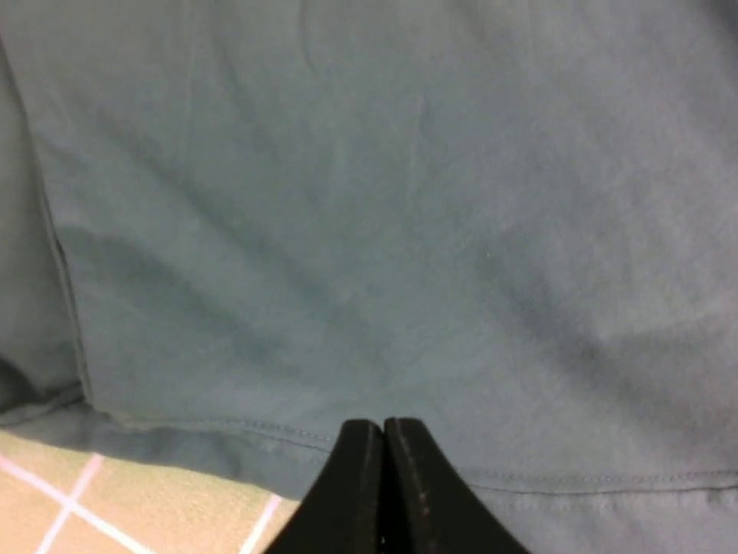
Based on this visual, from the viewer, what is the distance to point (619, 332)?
193 mm

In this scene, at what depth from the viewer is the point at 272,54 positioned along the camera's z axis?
20.3 centimetres

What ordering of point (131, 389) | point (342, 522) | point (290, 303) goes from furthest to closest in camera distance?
1. point (290, 303)
2. point (131, 389)
3. point (342, 522)

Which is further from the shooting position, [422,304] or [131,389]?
[422,304]

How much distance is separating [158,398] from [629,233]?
0.13m

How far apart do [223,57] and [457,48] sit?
68 millimetres

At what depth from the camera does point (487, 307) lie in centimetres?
19.5

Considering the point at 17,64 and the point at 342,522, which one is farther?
the point at 17,64

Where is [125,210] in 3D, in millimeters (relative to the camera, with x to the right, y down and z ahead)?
(-68, -19, 195)

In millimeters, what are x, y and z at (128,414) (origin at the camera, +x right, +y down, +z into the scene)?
(-58, 33, 168)

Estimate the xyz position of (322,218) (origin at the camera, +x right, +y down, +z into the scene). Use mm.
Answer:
(-13, -17, 197)

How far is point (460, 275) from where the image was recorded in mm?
196

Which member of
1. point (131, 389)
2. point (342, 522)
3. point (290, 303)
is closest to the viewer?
point (342, 522)

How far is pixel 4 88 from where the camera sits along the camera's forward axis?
206mm

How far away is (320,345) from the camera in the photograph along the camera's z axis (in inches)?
7.59

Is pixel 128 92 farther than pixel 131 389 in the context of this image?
Yes

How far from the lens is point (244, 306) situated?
0.631 feet

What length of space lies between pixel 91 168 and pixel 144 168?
0.049ft

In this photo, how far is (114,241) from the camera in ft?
0.62

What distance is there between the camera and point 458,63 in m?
0.20

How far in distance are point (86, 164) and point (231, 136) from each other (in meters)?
0.04

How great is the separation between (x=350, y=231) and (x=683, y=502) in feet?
0.38

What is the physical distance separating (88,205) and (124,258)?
0.79 inches
